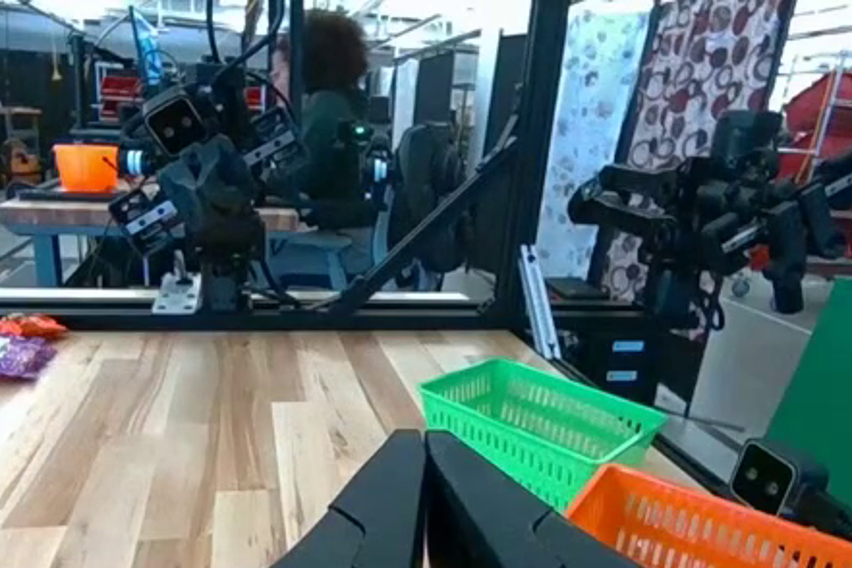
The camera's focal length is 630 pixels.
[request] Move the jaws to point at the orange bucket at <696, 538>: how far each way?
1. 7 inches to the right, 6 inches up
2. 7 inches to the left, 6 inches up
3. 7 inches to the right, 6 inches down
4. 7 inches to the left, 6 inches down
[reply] 3
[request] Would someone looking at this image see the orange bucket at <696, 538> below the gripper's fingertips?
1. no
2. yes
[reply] 2
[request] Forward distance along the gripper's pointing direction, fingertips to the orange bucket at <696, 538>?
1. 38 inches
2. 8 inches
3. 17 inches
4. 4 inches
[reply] 2
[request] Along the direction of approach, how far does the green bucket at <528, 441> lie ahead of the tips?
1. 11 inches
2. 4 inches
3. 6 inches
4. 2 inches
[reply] 1
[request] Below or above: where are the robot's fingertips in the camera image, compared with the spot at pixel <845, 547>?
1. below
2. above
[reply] 2
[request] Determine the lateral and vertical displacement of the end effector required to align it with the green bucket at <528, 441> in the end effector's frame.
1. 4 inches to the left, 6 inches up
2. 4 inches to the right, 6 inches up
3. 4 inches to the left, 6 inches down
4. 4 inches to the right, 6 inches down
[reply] 4
